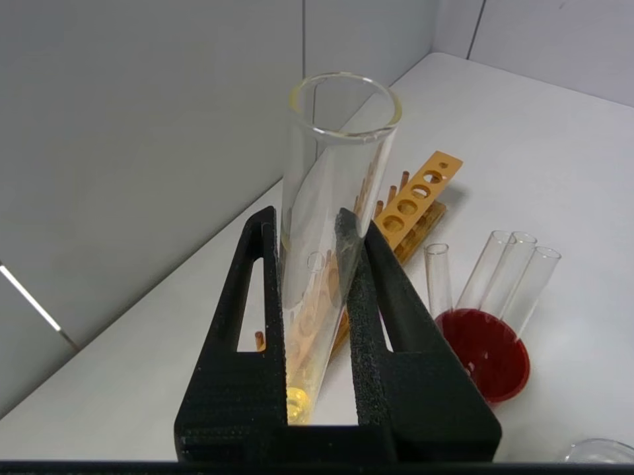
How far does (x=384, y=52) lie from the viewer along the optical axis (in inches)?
27.41

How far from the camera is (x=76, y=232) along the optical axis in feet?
1.236

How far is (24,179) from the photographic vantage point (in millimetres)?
315

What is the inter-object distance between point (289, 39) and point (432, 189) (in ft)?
0.783

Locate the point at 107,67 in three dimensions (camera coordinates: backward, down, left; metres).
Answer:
(-0.330, -0.140, 0.171)

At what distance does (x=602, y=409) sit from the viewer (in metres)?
0.422

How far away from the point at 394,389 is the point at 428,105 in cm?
72.5

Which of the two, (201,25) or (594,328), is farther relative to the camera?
(594,328)

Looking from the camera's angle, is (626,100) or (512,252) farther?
(626,100)

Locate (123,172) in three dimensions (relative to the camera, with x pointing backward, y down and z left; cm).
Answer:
(-39.0, -6.2, 18.5)

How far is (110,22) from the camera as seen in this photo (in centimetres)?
31.5

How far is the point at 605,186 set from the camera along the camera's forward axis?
609mm

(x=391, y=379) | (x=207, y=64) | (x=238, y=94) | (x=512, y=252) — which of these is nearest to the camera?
(x=391, y=379)

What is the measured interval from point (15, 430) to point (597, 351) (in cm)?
58.6

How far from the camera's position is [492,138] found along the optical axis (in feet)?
2.226

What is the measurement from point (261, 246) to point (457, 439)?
0.071m

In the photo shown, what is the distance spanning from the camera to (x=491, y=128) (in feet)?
2.273

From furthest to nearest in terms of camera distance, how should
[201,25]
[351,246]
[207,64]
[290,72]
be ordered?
[290,72] → [207,64] → [201,25] → [351,246]

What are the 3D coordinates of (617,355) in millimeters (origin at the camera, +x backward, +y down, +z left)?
(-456, 117, -297)

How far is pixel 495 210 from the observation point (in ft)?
1.908

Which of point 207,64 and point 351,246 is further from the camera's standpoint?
point 207,64

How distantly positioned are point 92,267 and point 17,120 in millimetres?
168

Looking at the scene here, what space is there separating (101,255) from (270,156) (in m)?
0.257
